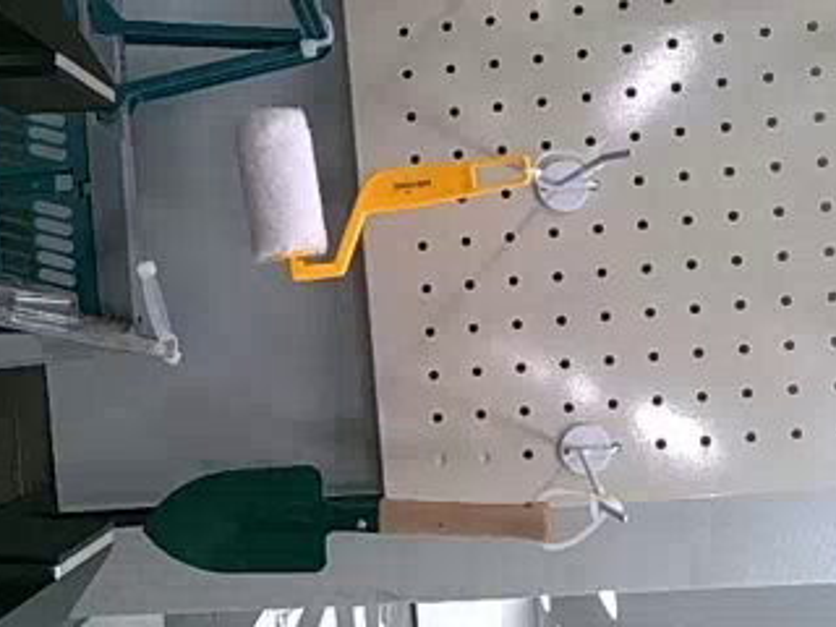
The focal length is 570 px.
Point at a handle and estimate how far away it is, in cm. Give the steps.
Position in the image: (408, 515)
Endpoints: (379, 519), (549, 522)
Span in the image = √((549 - 379)² + (522 - 519)²) = 170 px
True span ≈ 8.8 cm
Distance = focal length · true span / span in the image = 570 · 8.8 / 170 = 29.5 cm
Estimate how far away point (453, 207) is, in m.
0.378
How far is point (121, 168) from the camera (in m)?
0.299
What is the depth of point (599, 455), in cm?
37.3
